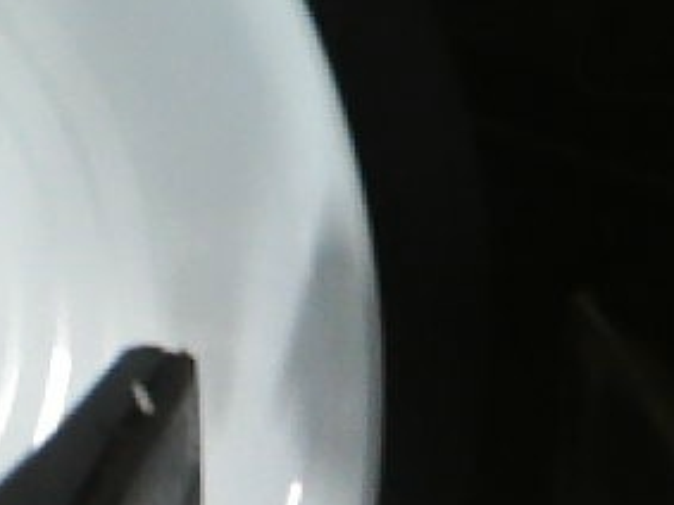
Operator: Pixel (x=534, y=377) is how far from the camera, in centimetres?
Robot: 13.6 cm
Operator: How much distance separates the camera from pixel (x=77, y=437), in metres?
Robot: 0.090 m
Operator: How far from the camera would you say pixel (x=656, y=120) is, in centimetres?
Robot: 12.7 cm
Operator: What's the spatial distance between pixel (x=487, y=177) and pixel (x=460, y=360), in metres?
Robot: 0.022 m
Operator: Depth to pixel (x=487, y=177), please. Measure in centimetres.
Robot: 13.4 cm
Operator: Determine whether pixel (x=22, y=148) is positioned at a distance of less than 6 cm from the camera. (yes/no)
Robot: No
